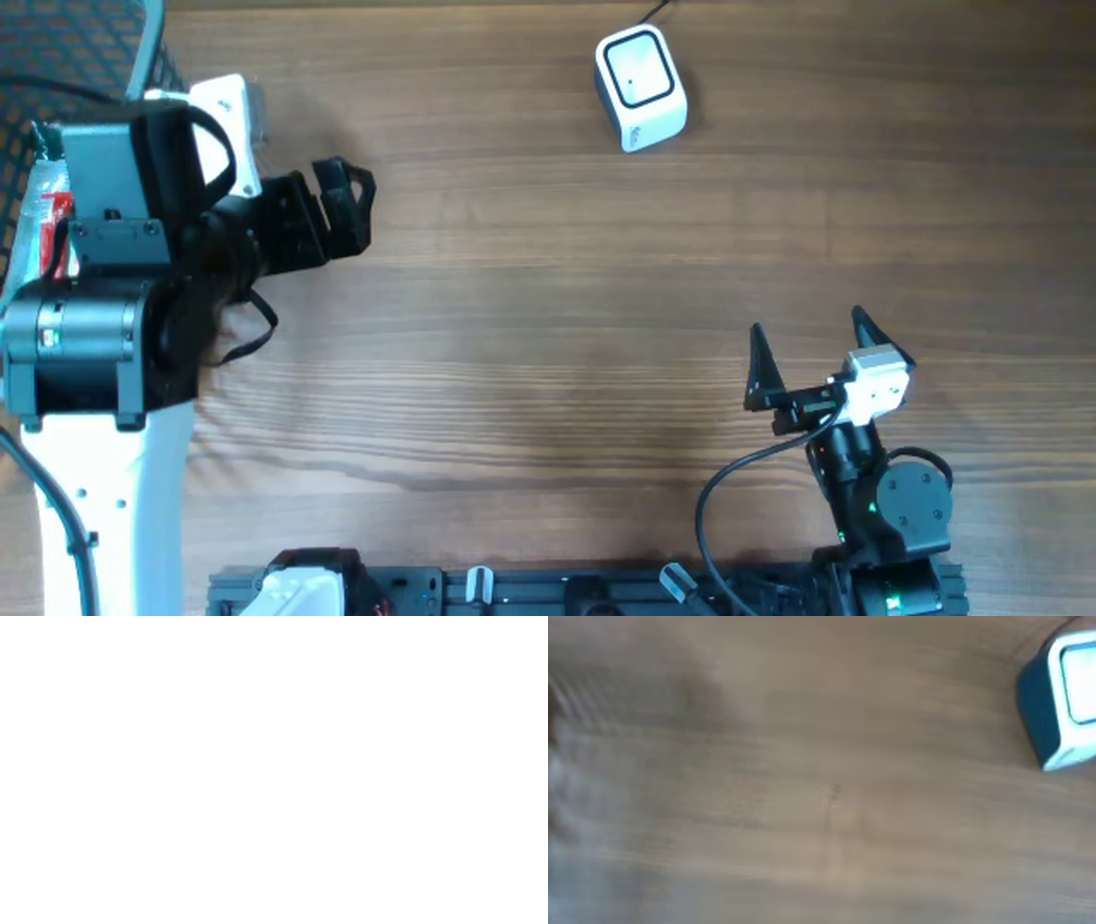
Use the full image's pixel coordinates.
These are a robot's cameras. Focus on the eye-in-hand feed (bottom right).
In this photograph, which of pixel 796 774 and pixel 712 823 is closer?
pixel 712 823

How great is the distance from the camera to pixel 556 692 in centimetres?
46.0

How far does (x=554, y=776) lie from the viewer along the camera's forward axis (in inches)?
17.01

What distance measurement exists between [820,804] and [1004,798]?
20.1cm

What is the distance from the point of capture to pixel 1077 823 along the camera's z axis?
0.508 meters

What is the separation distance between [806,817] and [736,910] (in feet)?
0.343

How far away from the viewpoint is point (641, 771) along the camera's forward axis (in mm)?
447

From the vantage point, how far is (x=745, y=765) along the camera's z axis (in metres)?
0.465

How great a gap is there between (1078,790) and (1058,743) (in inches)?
3.20

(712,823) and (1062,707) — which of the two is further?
(1062,707)

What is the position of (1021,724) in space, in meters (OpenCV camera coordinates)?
(0.230, -0.053, 0.542)

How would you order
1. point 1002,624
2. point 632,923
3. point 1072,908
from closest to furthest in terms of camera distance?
point 632,923, point 1072,908, point 1002,624

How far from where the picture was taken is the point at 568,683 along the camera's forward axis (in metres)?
0.465

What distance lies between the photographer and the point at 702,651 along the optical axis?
1.647ft

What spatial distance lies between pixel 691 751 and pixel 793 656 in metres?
0.146

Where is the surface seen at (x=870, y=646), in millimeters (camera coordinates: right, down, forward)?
(54, -134, 541)

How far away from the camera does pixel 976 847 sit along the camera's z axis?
476 millimetres

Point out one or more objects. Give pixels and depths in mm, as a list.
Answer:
- scanner (1072,698): 475 mm
